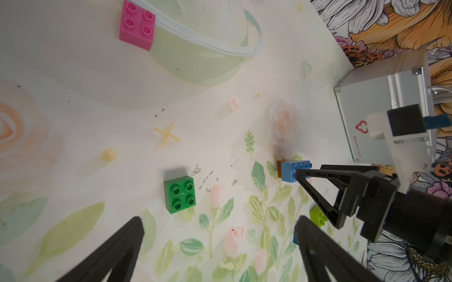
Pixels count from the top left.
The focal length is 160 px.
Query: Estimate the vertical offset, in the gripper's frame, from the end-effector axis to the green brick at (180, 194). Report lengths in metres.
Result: 0.052 metres down.
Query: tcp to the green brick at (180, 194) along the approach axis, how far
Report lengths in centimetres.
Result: 7.4 centimetres.
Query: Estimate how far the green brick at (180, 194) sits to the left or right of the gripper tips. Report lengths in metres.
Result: 0.047 metres to the left.
